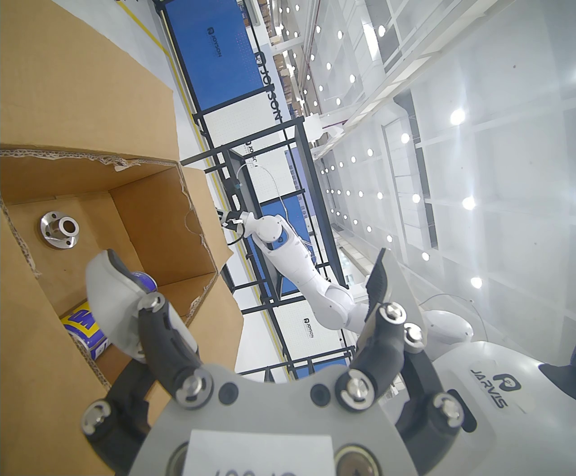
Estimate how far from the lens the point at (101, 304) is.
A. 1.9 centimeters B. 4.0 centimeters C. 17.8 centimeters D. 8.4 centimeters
D
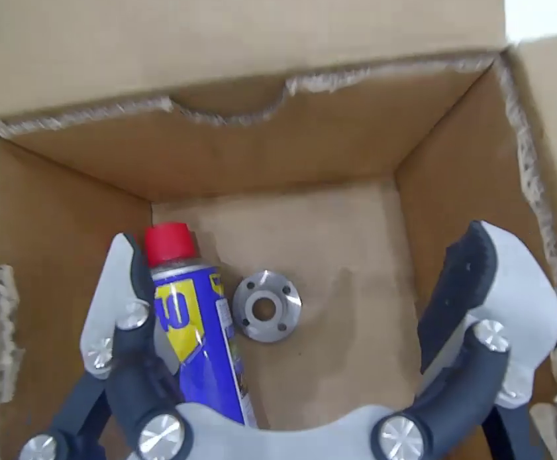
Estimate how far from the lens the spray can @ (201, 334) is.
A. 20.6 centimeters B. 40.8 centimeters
A
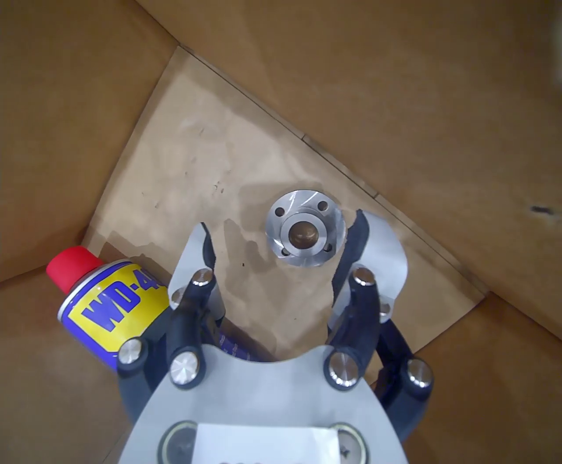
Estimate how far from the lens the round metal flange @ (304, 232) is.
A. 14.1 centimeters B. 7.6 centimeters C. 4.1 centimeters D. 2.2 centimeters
A
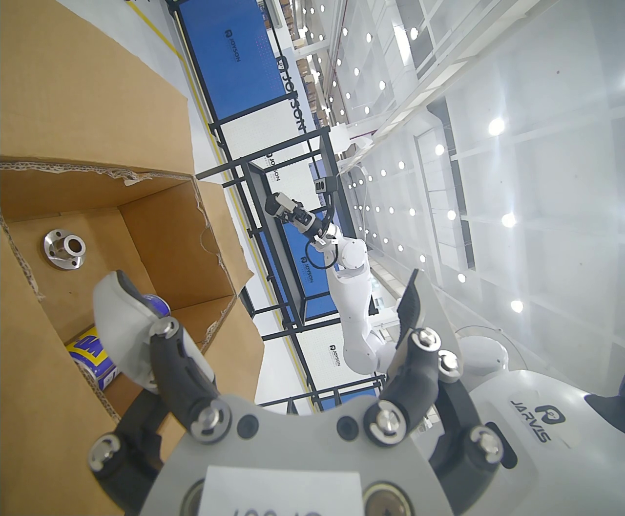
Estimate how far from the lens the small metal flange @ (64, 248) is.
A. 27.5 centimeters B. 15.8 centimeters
A
